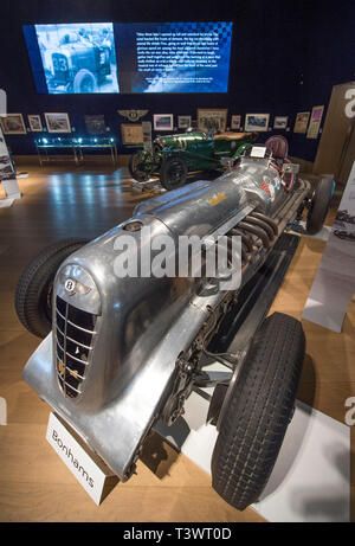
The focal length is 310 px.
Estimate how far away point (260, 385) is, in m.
1.33
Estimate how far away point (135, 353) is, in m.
1.51
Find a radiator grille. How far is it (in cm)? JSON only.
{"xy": [72, 346], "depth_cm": 148.0}
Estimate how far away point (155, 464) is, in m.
1.73
